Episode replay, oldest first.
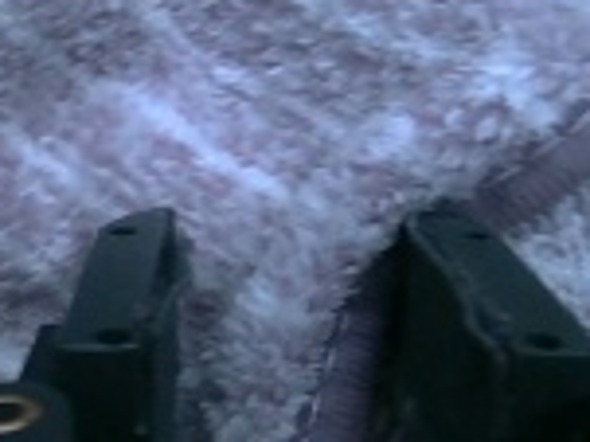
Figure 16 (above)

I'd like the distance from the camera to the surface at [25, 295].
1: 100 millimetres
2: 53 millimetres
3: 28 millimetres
1: 100 millimetres

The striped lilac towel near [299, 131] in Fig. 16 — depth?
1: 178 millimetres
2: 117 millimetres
2: 117 millimetres

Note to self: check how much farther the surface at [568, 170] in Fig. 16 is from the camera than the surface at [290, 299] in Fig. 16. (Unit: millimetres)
23 millimetres

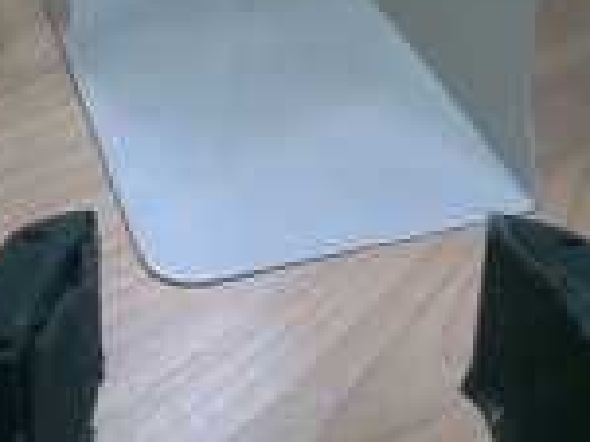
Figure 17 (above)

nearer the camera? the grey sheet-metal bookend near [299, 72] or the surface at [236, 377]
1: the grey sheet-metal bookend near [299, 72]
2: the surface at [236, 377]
2: the surface at [236, 377]

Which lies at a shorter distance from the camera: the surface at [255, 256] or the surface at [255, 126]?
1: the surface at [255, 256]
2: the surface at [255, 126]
1: the surface at [255, 256]

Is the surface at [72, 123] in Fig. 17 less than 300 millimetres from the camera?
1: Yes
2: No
1: Yes

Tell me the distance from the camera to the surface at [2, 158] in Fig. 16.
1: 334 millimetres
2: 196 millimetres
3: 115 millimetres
3: 115 millimetres

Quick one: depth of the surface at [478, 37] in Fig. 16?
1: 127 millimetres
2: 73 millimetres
1: 127 millimetres

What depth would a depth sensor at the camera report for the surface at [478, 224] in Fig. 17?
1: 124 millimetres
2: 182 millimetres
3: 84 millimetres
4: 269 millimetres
2: 182 millimetres

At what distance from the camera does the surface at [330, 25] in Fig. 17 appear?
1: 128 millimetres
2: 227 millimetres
2: 227 millimetres

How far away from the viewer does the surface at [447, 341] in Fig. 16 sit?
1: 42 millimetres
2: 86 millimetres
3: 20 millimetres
2: 86 millimetres

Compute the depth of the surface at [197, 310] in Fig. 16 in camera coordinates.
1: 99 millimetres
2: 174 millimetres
1: 99 millimetres

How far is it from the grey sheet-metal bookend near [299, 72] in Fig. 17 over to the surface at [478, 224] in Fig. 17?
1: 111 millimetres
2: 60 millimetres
2: 60 millimetres

